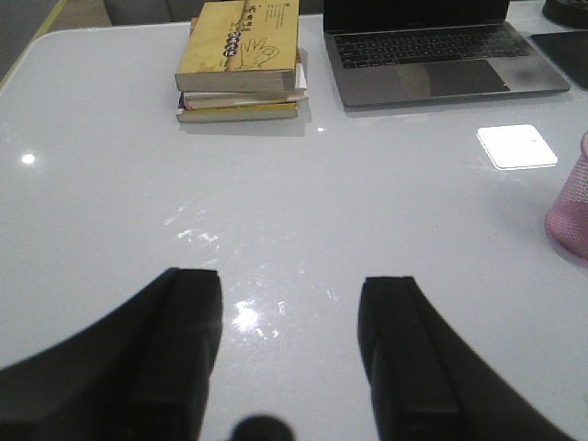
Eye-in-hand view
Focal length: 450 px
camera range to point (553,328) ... 36.7 centimeters.
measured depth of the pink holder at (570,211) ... 41.2 centimeters.
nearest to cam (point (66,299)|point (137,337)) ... Point (137,337).
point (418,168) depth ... 50.7 centimeters.
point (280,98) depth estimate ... 57.2 centimeters.
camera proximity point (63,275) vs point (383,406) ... Point (383,406).
